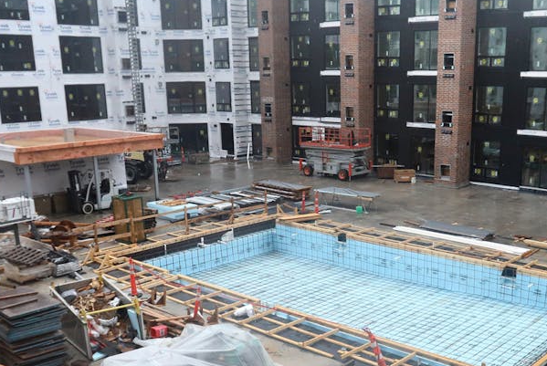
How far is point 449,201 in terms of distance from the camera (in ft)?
102

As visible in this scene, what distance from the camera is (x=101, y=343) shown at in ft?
47.4

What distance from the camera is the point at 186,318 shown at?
15142mm

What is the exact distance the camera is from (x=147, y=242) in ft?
75.0

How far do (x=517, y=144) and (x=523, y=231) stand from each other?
10347mm

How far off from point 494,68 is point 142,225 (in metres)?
21.3

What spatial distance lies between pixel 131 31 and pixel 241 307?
108 feet

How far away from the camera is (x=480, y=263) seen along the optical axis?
63.6 feet

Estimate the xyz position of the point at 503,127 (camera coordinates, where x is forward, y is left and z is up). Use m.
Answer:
(34.30, -12.66, 3.03)

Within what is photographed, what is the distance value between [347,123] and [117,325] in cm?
2703

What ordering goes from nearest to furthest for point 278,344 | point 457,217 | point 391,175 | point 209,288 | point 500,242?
point 278,344 → point 209,288 → point 500,242 → point 457,217 → point 391,175

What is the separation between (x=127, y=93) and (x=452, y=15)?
22803mm

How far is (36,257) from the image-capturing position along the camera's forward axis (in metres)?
20.4

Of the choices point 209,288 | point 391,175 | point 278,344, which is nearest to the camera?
point 278,344

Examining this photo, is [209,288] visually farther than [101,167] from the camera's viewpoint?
No

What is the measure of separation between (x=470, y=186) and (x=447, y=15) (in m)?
9.30

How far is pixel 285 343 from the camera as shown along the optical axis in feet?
47.7

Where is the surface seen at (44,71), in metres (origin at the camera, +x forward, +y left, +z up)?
(42.92, 13.73, 6.55)

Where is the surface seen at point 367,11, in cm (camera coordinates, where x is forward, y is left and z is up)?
(3929, -579, 1009)

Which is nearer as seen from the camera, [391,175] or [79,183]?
[79,183]

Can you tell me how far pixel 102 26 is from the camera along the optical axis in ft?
149

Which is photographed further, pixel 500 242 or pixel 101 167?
pixel 101 167

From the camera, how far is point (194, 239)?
2310 cm
